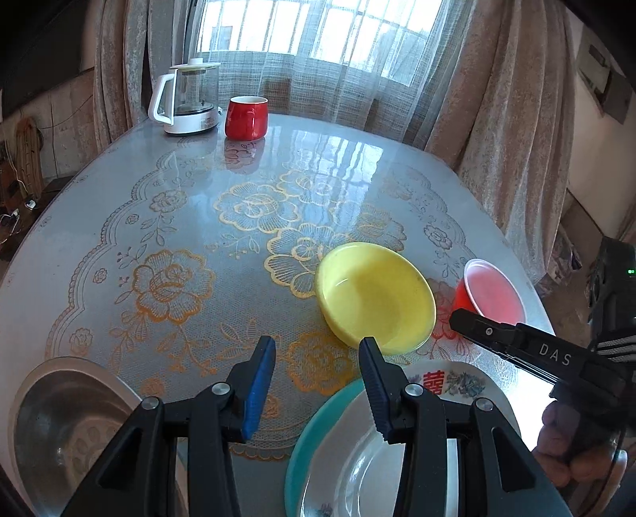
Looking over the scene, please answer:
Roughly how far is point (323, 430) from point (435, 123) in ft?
3.355

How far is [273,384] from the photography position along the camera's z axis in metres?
0.178

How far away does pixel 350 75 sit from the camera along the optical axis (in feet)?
2.202

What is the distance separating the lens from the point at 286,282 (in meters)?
0.241

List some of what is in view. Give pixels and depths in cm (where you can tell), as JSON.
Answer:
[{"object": "yellow bowl", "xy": [376, 298], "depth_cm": 24.9}, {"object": "teal plate", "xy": [306, 438], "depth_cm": 14.4}, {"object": "metal bowl", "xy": [60, 430]}, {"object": "red mug", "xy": [247, 117], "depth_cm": 38.1}, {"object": "pink plastic bowl", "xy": [493, 292], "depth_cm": 26.5}, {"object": "glass kettle", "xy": [187, 98]}]

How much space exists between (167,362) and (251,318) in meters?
0.085

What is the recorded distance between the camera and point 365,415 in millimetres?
127

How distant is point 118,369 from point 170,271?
112mm

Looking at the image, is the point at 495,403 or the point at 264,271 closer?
the point at 495,403

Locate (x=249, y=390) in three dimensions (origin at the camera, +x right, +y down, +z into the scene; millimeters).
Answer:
(-23, 40, 77)

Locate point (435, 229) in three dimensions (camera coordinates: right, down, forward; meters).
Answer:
(0.202, -0.082, 0.376)

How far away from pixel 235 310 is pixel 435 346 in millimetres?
207

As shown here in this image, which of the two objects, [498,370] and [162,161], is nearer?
[498,370]

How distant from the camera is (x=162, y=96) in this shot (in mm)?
319

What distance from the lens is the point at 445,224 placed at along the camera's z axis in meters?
0.400

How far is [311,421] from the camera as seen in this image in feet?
0.505

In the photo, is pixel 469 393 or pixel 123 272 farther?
pixel 123 272

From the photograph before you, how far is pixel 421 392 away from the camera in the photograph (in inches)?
2.90
